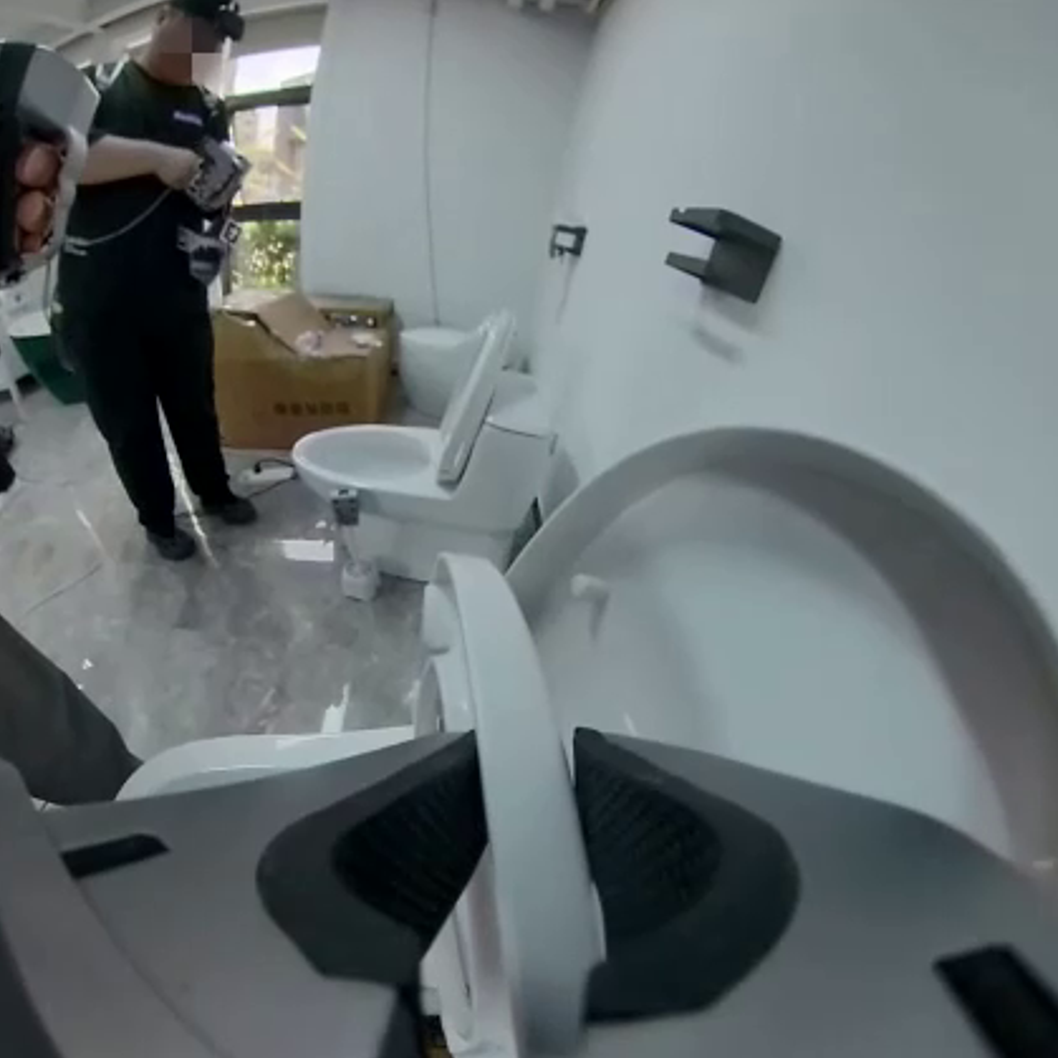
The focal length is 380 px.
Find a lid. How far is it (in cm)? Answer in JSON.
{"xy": [468, 410], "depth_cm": 83.3}
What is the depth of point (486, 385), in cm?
81.5
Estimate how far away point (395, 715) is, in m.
0.90
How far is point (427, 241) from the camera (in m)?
1.86
